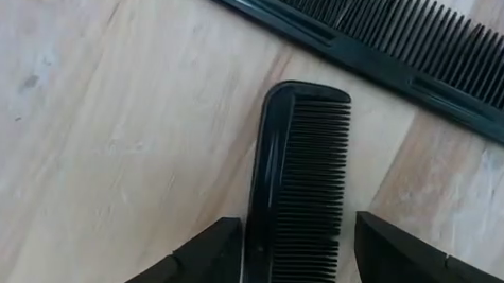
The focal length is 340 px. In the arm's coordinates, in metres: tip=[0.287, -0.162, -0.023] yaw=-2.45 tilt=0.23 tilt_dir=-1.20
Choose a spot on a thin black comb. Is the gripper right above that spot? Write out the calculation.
Thin black comb: at (301, 144)
Spot straight below the gripper: (295, 223)
Error right in the image ≈ 0.000 m
Error up in the image ≈ 0.026 m
Image right, in the arm's axes = (cos(yaw), sin(yaw)) = (cos(-2.45), sin(-2.45)) = (-0.770, -0.638)
Image up, in the arm's axes = (-sin(yaw), cos(yaw)) = (0.638, -0.770)
Move = error right * image right + error up * image up = 0.000 * (-0.770, -0.638) + 0.026 * (0.638, -0.770) = (0.017, -0.020) m
Target = tip + move = (0.287, -0.162) + (0.017, -0.020) = (0.304, -0.182) m
Length of the move = sqrt(0.017^2 + (-0.020)^2) = 0.026 m
Lined up (within 0.02 m)? 0.026 >= 0.02, so no
